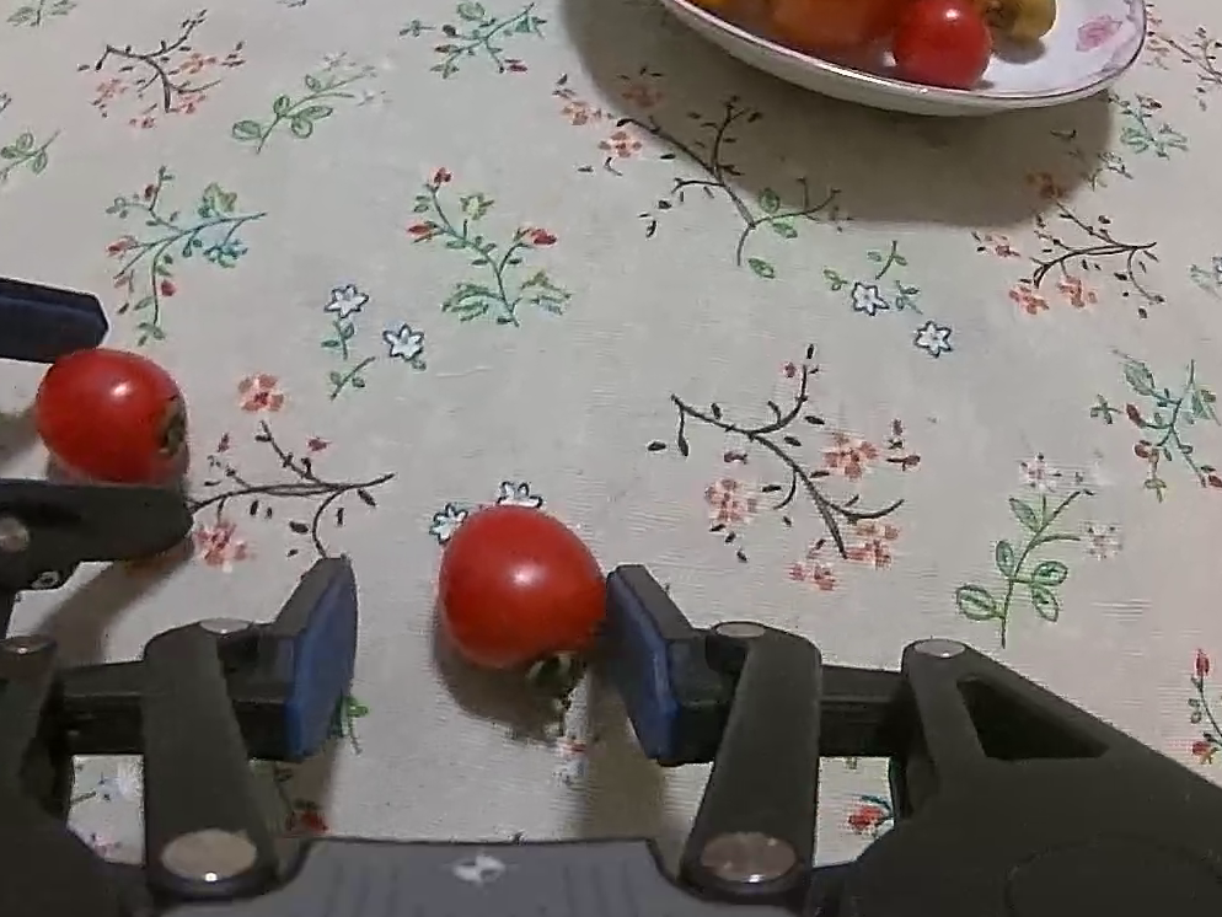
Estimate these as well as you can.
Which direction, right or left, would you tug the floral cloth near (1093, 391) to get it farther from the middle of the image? right
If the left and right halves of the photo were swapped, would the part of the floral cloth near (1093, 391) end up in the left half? yes
